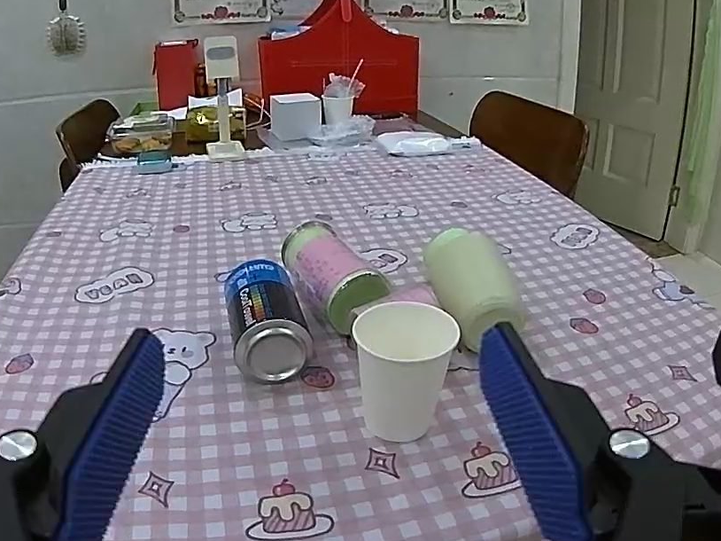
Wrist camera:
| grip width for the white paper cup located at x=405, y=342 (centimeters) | 5.9 |
